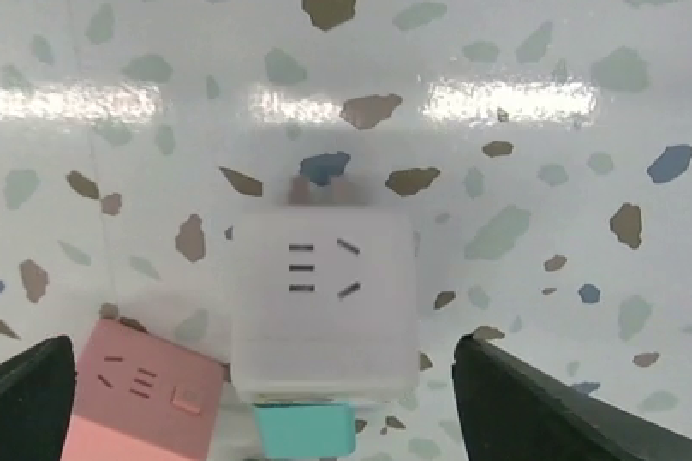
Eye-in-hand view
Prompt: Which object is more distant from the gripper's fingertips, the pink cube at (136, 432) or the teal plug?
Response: teal plug

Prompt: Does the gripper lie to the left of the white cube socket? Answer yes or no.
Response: Yes

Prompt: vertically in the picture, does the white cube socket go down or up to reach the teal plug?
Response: down

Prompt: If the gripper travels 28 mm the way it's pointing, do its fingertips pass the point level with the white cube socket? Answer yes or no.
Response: No

